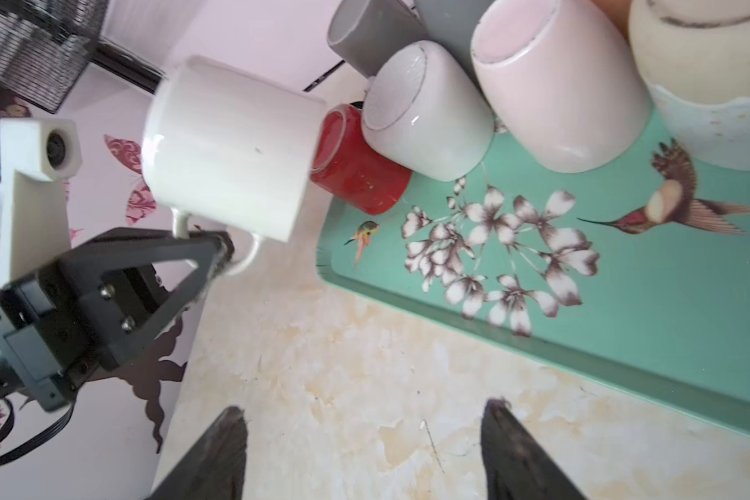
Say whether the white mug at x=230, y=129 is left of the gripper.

yes

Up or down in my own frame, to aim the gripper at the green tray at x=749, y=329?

down

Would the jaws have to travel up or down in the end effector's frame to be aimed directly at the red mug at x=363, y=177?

down

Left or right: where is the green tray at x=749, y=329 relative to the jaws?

right

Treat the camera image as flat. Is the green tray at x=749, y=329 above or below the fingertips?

above

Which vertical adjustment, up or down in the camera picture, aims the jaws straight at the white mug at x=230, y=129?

up

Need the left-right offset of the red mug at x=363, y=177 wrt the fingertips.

2 mm to the left

